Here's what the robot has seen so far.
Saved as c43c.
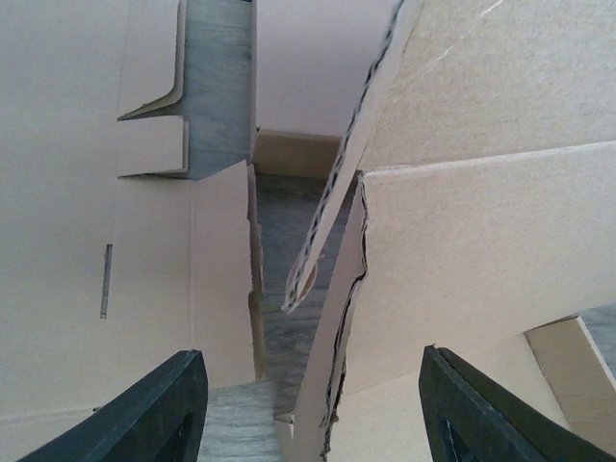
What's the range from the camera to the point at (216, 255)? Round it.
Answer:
about 0.30 m
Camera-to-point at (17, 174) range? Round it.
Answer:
about 0.30 m
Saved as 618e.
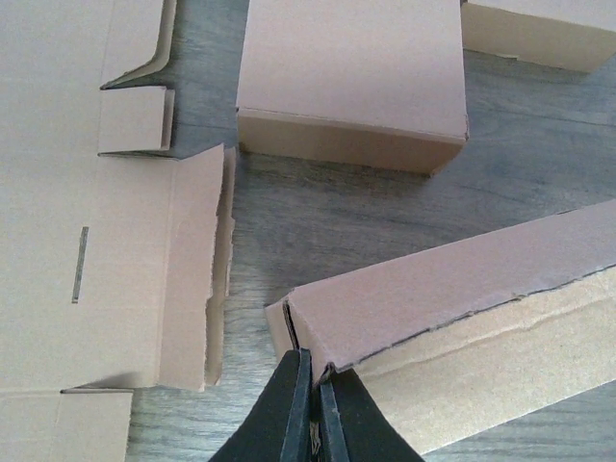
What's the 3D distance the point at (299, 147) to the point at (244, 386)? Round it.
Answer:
about 0.20 m
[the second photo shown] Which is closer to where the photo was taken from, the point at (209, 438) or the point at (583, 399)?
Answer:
the point at (209, 438)
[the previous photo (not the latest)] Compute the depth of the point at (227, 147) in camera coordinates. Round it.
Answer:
about 0.37 m
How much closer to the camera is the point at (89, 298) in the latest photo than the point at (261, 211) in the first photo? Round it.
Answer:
0.07 m
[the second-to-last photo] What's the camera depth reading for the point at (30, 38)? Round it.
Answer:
about 0.35 m
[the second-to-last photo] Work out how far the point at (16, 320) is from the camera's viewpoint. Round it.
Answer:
about 0.26 m
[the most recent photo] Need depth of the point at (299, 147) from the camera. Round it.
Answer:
about 0.32 m
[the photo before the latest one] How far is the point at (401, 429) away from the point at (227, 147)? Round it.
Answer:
about 0.30 m
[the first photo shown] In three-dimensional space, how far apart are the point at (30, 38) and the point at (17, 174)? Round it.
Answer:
about 0.15 m
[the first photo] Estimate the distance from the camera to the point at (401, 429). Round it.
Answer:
about 0.30 m
